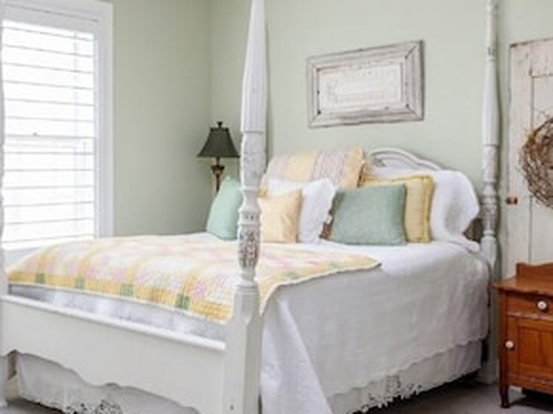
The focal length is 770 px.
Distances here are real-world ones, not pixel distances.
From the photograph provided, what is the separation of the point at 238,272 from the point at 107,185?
2250 mm

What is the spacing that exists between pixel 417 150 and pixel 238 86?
1.41 m

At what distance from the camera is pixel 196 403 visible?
278cm

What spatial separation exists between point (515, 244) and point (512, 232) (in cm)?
6

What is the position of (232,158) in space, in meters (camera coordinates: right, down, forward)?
(-0.32, -0.34, 5.44)

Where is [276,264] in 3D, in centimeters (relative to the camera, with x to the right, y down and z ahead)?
(-1, 23, 307)

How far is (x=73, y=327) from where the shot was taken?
3.23 metres

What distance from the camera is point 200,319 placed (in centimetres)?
285

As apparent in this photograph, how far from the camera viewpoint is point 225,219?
170 inches

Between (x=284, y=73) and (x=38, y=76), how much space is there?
5.39 feet

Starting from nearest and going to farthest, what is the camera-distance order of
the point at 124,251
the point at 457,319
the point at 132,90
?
the point at 124,251
the point at 457,319
the point at 132,90

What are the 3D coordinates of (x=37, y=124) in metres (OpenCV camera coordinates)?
(-1.40, -0.48, 4.37)

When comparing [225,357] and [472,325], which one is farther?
[472,325]

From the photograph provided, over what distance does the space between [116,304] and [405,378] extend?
4.53 feet

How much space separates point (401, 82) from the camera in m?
4.66

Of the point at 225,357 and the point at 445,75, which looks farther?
the point at 445,75

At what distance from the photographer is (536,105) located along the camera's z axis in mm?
4210

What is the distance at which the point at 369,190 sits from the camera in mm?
4228

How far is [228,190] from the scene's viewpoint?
445 cm

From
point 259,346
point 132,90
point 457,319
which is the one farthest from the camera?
point 132,90

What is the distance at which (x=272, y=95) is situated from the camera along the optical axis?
523cm

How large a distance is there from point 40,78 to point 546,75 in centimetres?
274
